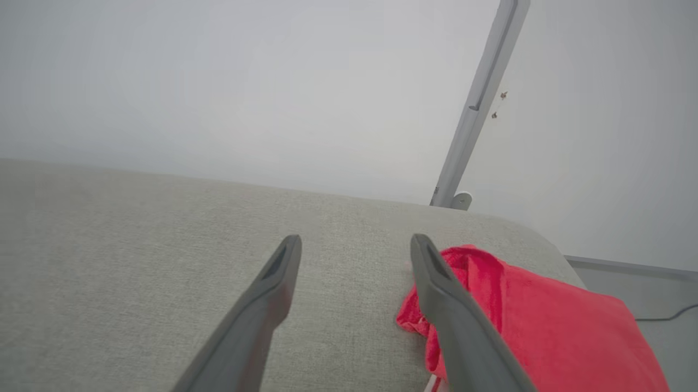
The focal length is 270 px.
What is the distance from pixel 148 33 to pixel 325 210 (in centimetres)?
40.0

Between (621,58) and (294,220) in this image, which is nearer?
(294,220)

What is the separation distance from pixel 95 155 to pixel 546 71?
91.3 centimetres

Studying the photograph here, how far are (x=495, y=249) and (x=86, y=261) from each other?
17.58 inches

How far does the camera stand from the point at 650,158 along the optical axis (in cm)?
57.5

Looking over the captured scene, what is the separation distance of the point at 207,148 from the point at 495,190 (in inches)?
25.52

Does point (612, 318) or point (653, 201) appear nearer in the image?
point (612, 318)

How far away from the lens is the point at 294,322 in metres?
0.226

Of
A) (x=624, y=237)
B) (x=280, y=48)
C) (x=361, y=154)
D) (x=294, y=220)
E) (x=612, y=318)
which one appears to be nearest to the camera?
(x=612, y=318)

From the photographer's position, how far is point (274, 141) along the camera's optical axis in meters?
0.518

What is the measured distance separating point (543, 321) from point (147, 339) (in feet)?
1.023

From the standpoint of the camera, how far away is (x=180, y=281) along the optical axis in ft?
0.799

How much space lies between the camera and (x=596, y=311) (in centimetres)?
22.4

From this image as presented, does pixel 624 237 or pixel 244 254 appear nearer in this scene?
pixel 244 254

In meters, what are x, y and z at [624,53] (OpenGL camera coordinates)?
(0.502, 0.261, -0.464)

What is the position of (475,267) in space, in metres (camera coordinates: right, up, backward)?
(0.112, -0.063, -0.238)

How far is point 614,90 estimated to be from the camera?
501 millimetres

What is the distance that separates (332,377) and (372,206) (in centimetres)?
22.0

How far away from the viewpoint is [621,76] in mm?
486

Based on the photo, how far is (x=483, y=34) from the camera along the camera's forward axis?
1.327 ft

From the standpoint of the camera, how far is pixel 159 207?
1.060 ft

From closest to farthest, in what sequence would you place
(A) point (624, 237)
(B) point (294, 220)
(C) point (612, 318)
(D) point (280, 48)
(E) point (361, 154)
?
1. (C) point (612, 318)
2. (B) point (294, 220)
3. (D) point (280, 48)
4. (E) point (361, 154)
5. (A) point (624, 237)

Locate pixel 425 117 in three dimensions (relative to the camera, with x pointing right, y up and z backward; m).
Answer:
(0.137, 0.141, -0.483)
